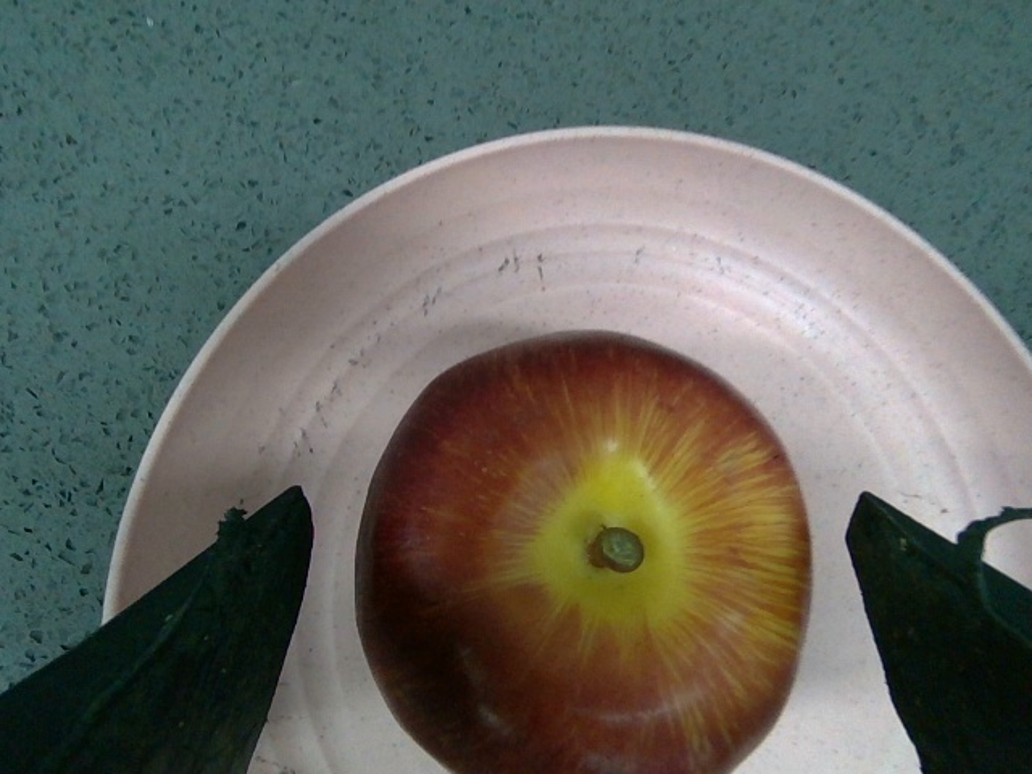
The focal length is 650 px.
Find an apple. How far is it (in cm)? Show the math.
Location: (582, 560)
Edge pixels: (357, 552), (808, 552)
Span in pixels = 808 - 357 = 451 px
Physical span ≈ 6.7 cm
Distance = focal length * physical span / span in pixels = 650 * 6.7 / 451 = 9.7 cm
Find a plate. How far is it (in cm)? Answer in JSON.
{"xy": [703, 245], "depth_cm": 17.3}
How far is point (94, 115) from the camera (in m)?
0.173
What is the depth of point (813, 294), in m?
0.173
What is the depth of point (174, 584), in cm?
7.6
